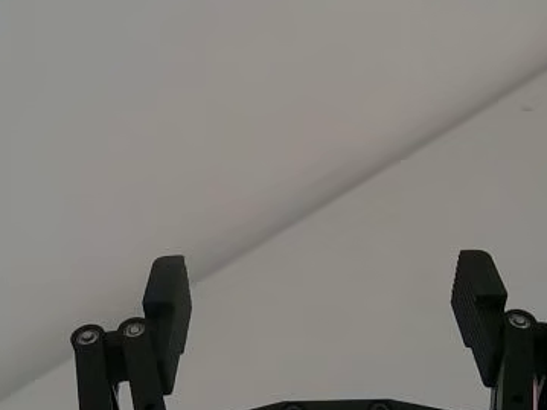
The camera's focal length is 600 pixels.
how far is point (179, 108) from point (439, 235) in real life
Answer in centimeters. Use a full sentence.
Point (439, 235) and point (179, 108) sit about 19.9 centimetres from each other.
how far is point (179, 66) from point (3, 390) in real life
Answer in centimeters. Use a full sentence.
Point (3, 390) and point (179, 66) sit about 24.1 centimetres from each other.
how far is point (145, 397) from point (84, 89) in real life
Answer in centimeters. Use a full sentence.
Point (84, 89) and point (145, 397) sit about 27.6 centimetres from each other.
